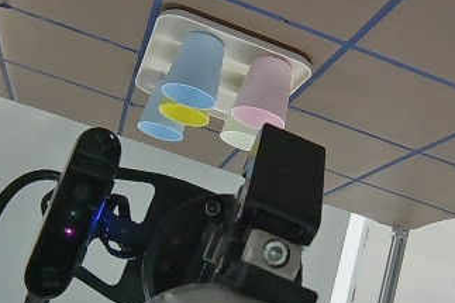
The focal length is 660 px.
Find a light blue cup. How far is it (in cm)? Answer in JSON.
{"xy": [193, 76], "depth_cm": 85.2}
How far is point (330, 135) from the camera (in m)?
1.114
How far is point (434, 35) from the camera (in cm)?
73.7
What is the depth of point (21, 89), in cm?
131.9
